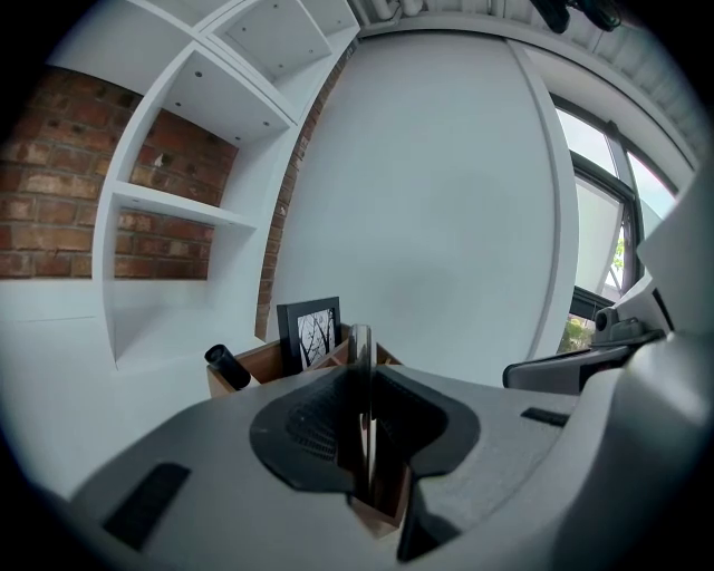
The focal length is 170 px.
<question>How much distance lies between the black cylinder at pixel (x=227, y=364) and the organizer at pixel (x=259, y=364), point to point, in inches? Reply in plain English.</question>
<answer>The black cylinder at pixel (x=227, y=364) and the organizer at pixel (x=259, y=364) sit about 2.0 inches from each other.</answer>
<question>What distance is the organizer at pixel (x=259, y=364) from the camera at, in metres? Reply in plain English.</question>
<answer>The distance between the lens and the organizer at pixel (x=259, y=364) is 0.138 metres.</answer>
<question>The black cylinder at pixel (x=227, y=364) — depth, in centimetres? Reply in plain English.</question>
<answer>Along the camera's viewing axis, the black cylinder at pixel (x=227, y=364) is 9.2 centimetres out.</answer>
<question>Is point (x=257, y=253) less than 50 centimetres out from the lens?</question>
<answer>Yes.</answer>
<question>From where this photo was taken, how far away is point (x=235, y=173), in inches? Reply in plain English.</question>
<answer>Point (x=235, y=173) appears at a camera distance of 13.8 inches.</answer>
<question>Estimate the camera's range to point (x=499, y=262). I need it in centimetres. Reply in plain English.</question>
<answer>The camera is separated from point (x=499, y=262) by 43.6 centimetres.</answer>
